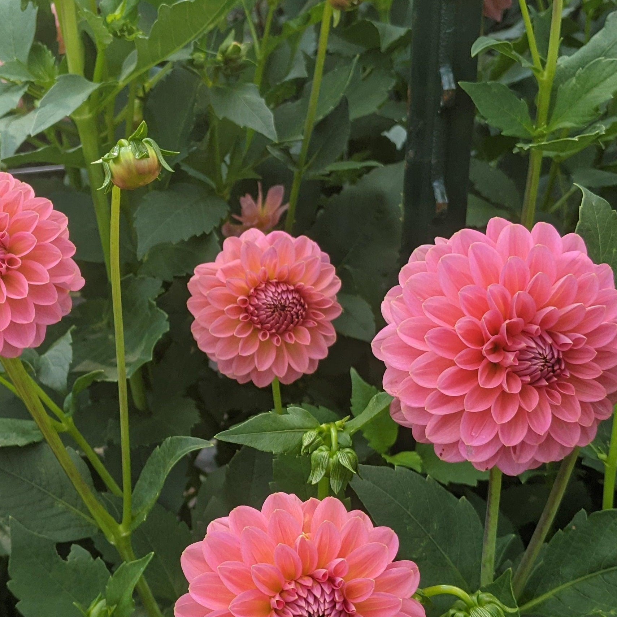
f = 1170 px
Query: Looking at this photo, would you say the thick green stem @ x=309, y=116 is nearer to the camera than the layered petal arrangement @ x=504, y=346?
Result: nope
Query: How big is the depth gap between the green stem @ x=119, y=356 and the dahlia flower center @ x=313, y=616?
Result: 0.116 m
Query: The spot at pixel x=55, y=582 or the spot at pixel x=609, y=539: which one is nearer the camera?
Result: the spot at pixel x=609, y=539
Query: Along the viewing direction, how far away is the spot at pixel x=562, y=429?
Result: 0.444 m
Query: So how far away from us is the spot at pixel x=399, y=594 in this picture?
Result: 0.442 m
